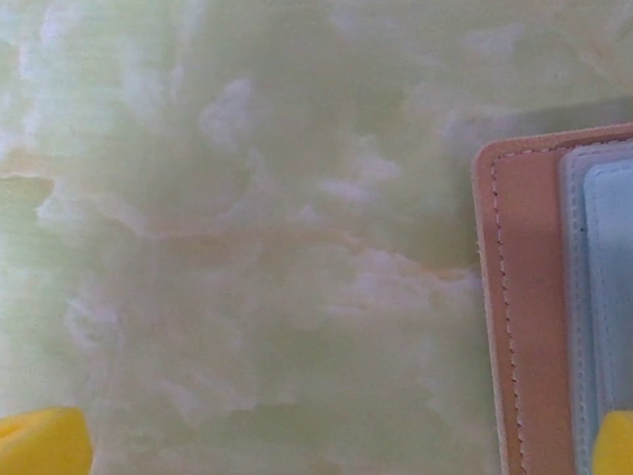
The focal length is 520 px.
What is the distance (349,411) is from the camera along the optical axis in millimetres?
104

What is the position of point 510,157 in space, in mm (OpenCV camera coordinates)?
(35, -14, 91)

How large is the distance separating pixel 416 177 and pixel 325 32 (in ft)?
0.116

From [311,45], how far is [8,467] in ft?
0.296

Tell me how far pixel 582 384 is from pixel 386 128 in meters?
0.061

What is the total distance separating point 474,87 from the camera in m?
0.102

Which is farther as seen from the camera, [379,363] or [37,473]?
[379,363]

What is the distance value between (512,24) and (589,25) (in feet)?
0.049

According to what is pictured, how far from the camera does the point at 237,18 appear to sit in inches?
4.27

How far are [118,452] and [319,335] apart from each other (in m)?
0.050

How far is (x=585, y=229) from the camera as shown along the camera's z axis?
8.7cm

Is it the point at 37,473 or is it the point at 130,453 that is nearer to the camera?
the point at 37,473

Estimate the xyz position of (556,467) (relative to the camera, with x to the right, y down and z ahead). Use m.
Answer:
(0.047, 0.045, 0.097)

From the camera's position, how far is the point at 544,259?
0.297 ft

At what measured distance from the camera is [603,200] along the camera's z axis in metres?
0.085

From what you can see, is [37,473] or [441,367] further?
[441,367]

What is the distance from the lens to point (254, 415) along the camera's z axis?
0.106 m

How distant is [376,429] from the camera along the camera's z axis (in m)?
0.103

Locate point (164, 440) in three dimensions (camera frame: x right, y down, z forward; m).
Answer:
(-0.032, 0.043, 0.109)

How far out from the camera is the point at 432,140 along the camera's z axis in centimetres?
10.3

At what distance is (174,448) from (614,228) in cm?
9.6
